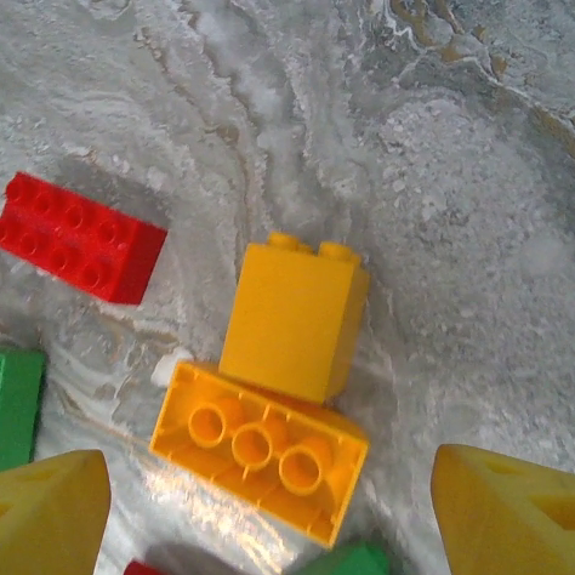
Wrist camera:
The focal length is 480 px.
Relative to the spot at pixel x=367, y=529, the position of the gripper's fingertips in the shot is higher.
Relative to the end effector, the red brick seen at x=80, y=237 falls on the left.
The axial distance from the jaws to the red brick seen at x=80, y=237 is 95 mm.
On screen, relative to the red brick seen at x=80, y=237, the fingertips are lower.
